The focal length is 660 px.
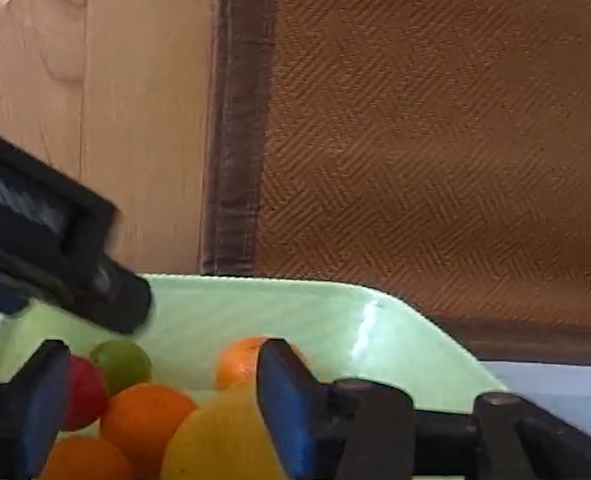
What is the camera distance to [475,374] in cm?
23.5

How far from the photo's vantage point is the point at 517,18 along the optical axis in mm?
422

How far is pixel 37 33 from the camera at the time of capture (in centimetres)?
42.8

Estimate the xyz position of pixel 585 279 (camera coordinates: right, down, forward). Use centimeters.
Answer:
(22.3, 3.2, 48.0)

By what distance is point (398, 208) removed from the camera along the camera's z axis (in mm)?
457

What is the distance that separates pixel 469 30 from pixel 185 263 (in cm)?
25.4

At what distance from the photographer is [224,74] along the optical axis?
42.7 cm

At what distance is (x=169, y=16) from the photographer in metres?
0.428

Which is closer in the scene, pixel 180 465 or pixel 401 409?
pixel 401 409

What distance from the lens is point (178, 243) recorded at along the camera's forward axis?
1.545 ft

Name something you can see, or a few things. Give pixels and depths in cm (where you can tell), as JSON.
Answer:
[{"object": "orange fruit", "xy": [145, 422], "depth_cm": 21.6}, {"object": "red tomato", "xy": [84, 393]}, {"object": "light green bowl", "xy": [401, 330], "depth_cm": 28.8}]

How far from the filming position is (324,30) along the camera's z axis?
418 millimetres

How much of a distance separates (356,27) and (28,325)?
284 mm

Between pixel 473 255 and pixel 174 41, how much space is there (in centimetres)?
25.5

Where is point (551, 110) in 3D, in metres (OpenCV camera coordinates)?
(0.183, -0.086, 0.445)

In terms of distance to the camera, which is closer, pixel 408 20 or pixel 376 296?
pixel 376 296

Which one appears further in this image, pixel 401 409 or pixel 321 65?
pixel 321 65

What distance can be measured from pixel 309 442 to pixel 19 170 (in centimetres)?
7.2
